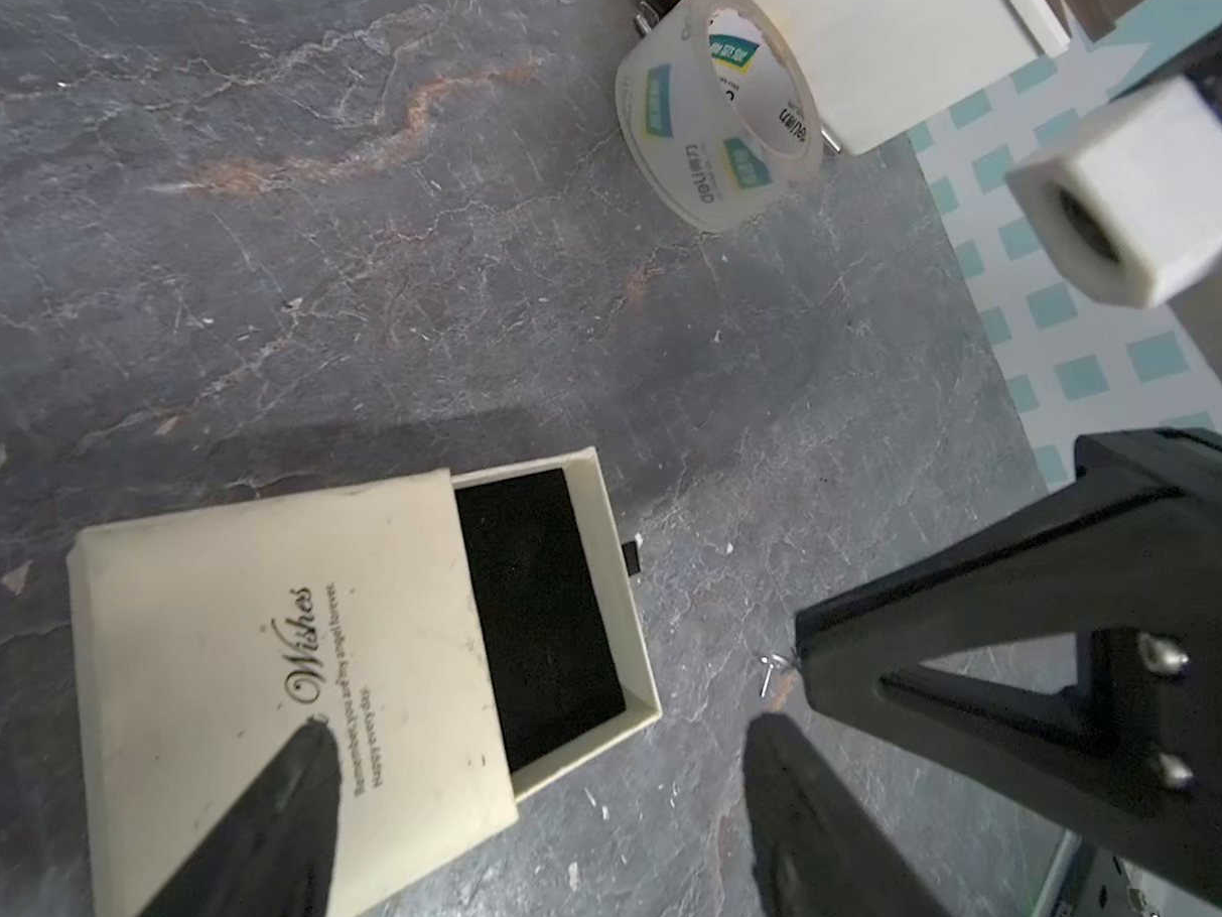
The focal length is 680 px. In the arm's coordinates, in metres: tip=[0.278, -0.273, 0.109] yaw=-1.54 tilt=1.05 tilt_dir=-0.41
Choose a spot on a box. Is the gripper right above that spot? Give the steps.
Box: at (419, 609)
Where the gripper would land: (360, 748)
Offset right in the image: about 0.012 m
Offset up in the image: about 0.027 m
Image right, in the arm's axes = (cos(yaw), sin(yaw)) = (cos(-1.54), sin(-1.54)) = (0.031, -1.000)
Image up, in the arm's axes = (-sin(yaw), cos(yaw)) = (1.000, 0.031)
Move = offset right * image right + offset up * image up = 0.012 * (0.031, -1.000) + 0.027 * (1.000, 0.031) = (0.027, -0.011) m
Goal = tip + move = (0.278, -0.273) + (0.027, -0.011) = (0.305, -0.284) m
Length of the move = sqrt(0.027^2 + (-0.011)^2) = 0.029 m
Lined up (within 0.02 m)? 0.029 >= 0.02, so no
